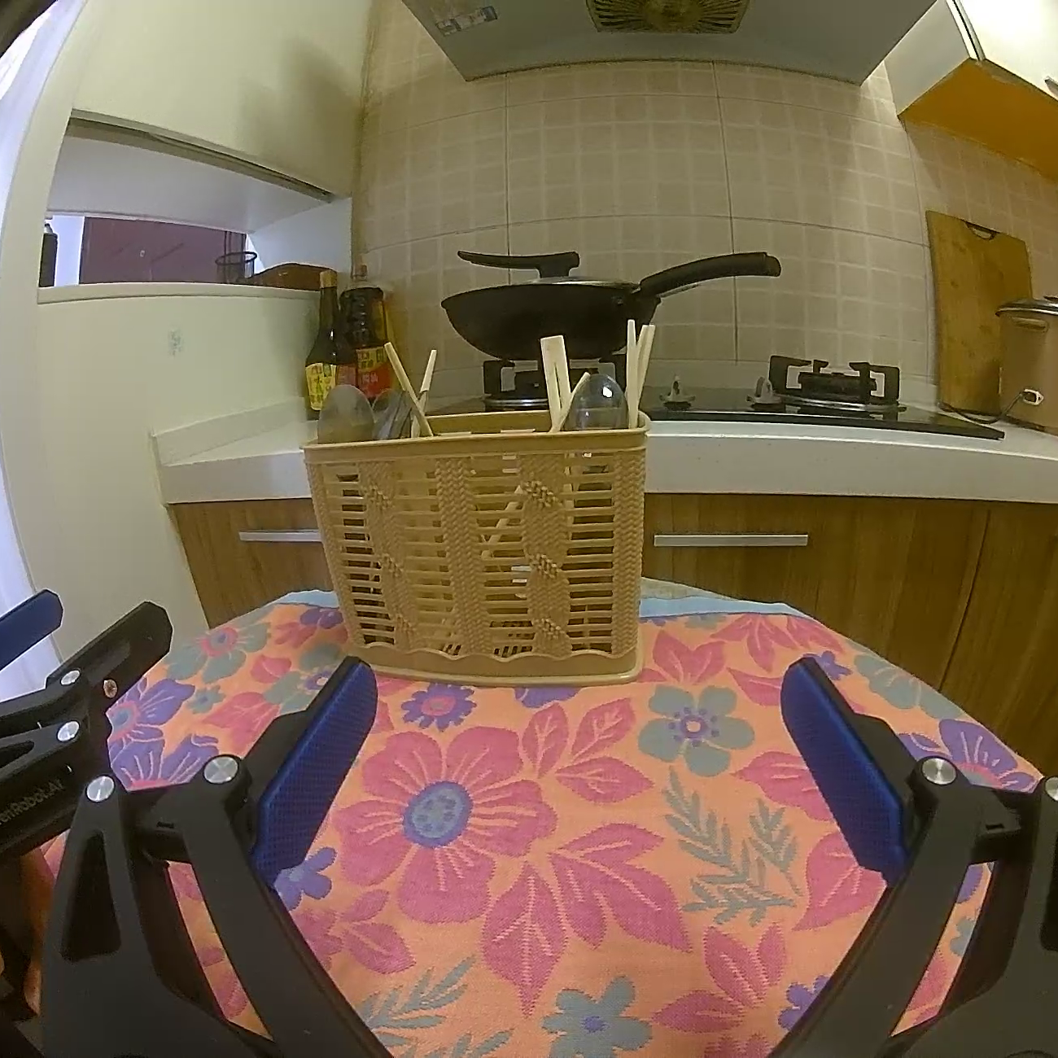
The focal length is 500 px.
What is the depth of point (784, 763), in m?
0.209
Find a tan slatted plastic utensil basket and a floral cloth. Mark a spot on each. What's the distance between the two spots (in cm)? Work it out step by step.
Tan slatted plastic utensil basket: pixel (483, 548), depth ~ 25.0 cm
Floral cloth: pixel (560, 872), depth ~ 16.3 cm
Gap in the image plane ~ 13.2 cm
Depth gap = 25.0 - 16.3 = 8.7 cm
Distance = sqrt(gap in the image plane**2 + depth gap**2) = sqrt(13.2**2 + 8.7**2) = 15.8 cm
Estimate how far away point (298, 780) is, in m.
0.069
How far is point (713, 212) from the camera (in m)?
0.826
